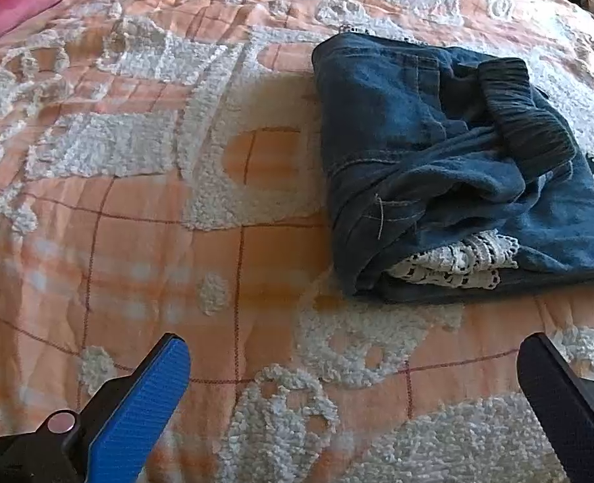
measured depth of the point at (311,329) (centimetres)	18.4
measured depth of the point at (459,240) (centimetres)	17.6
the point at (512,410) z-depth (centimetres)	16.7
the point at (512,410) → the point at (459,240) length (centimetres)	9.1
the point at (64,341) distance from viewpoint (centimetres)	17.3
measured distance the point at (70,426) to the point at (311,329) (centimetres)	12.8
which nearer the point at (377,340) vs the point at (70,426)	point at (70,426)
